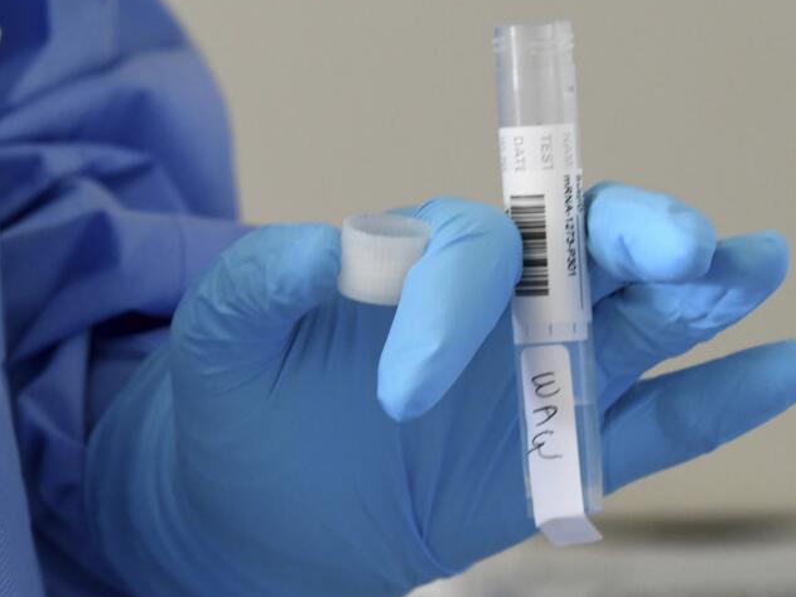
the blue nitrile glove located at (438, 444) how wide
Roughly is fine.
83 millimetres

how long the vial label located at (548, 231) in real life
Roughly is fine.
45 millimetres

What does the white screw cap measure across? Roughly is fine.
20 millimetres

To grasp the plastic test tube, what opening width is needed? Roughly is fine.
15 millimetres

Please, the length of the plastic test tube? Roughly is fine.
109 millimetres

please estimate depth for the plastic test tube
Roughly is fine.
560 millimetres

